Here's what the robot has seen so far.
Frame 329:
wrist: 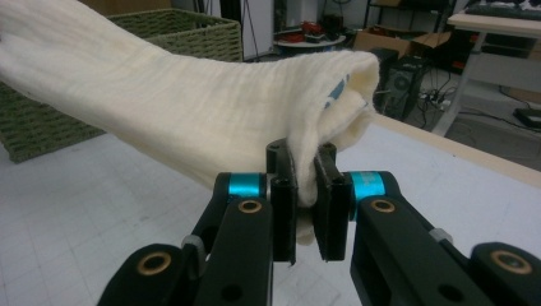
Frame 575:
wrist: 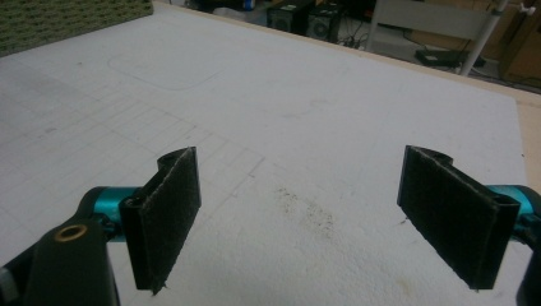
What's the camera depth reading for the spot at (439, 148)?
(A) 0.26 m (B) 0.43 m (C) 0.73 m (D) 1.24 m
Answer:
(A)
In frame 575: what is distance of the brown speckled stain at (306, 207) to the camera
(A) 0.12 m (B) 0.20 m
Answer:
(B)
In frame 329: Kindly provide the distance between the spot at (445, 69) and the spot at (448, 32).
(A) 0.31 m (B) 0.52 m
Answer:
(A)
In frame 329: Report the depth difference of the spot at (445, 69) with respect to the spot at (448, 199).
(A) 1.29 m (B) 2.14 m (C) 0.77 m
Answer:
(B)
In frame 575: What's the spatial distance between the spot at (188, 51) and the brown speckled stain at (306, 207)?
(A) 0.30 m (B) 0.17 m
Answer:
(A)
